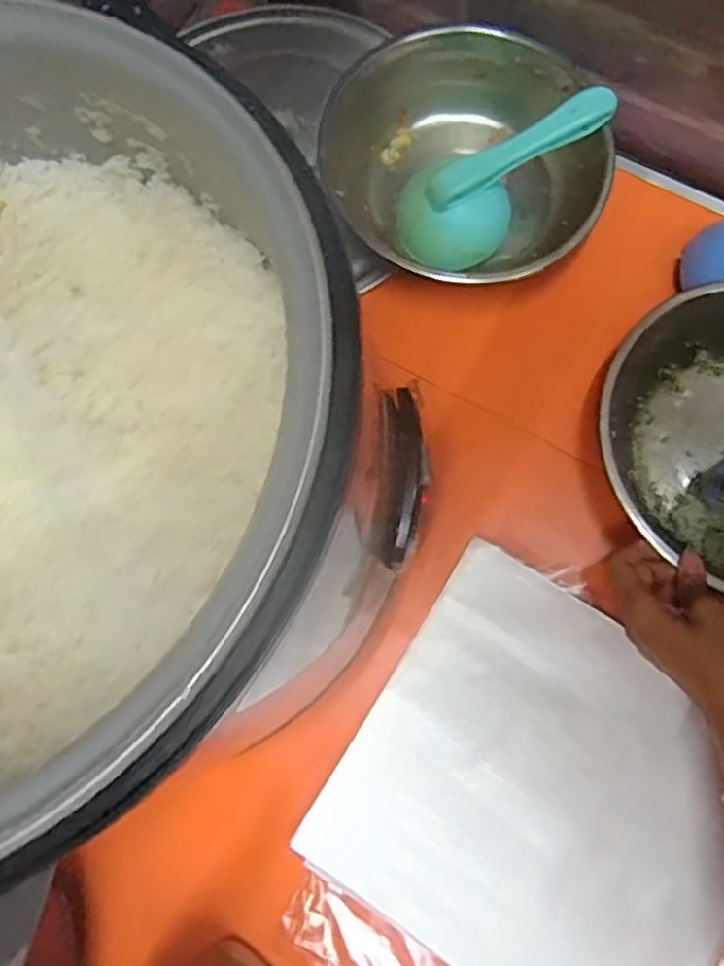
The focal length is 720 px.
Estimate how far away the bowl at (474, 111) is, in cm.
61.4
